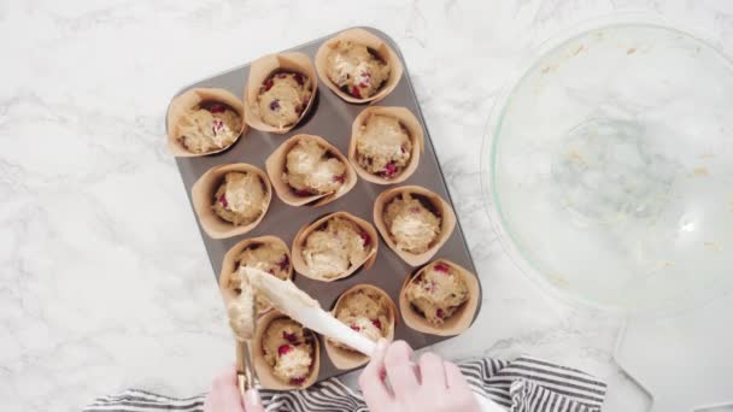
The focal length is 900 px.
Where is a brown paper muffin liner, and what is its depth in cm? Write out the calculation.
Pixel: (370, 45)
Edge pixels: (317, 51), (402, 75)
Size in the image = sqrt((402 - 317)**2 + (75 - 51)**2) = 88 px
Physical size ~ 9.4 cm
Distance = focal length * physical size / size in the image = 900 * 9.4 / 88 = 96.1 cm
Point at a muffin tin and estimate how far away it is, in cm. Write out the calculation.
Pixel: (355, 201)
Edge pixels: (227, 71), (449, 336)
Size in the image = sqrt((449 - 227)**2 + (336 - 71)**2) = 346 px
Physical size ~ 37.6 cm
Distance = focal length * physical size / size in the image = 900 * 37.6 / 346 = 97.8 cm
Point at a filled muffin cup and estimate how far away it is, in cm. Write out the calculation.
Pixel: (305, 194)
Edge pixels: (265, 168), (356, 180)
Size in the image = sqrt((356 - 265)**2 + (180 - 168)**2) = 92 px
Physical size ~ 9.8 cm
Distance = focal length * physical size / size in the image = 900 * 9.8 / 92 = 95.9 cm
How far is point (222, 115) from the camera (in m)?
0.979
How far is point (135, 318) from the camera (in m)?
1.075
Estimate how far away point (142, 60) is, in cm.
105.6
